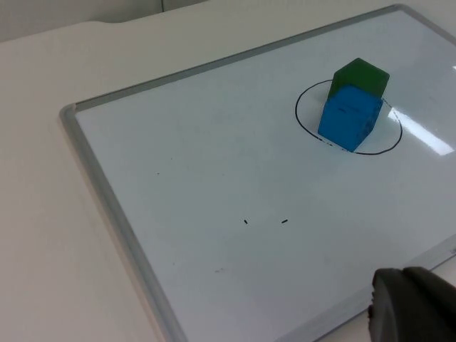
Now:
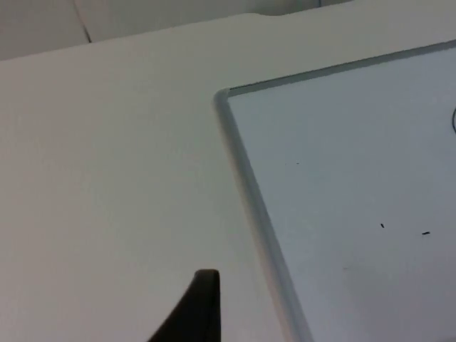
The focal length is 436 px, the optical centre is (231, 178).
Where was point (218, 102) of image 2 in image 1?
[64, 119]
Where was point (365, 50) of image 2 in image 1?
[210, 53]
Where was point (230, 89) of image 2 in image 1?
[76, 104]
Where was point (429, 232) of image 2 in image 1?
[287, 220]
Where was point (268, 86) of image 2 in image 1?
[118, 97]
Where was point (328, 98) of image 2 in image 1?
[181, 103]
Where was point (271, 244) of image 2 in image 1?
[139, 262]
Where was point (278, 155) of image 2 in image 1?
[137, 167]
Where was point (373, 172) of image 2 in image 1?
[232, 171]
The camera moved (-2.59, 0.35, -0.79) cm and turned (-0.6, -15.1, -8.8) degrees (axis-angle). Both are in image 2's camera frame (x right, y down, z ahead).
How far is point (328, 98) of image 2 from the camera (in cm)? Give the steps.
Same point in image 1: (181, 103)
Lens distortion: small
Without the rotation = (181, 103) rotated by (0.6, 15.1, 8.8) degrees = (309, 100)
Shift in x = 309 − 328 = -19 px
Pixels from centre = 309 − 231 = 78 px
Depth = (focal length × move right − pixels from centre × move ahead) / shift = (436 × (-2.59) − 78 × (-0.79)) / (-19) = (-1129.24 − (-61.62)) / (-19) = -1067.62 / (-19) = 56.2 cm
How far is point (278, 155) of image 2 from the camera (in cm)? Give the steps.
Same point in image 1: (137, 167)
Lens distortion: small
Without the rotation = (137, 167) rotated by (0.6, 15.1, 8.8) degrees = (256, 157)
Shift in x = 256 − 278 = -22 px
Pixels from centre = 256 − 231 = 25 px
Depth = (focal length × move right − pixels from centre × move ahead) / shift = (436 × (-2.59) − 25 × (-0.79)) / (-22) = (-1129.24 − (-19.75)) / (-22) = -1109.49 / (-22) = 50.4 cm
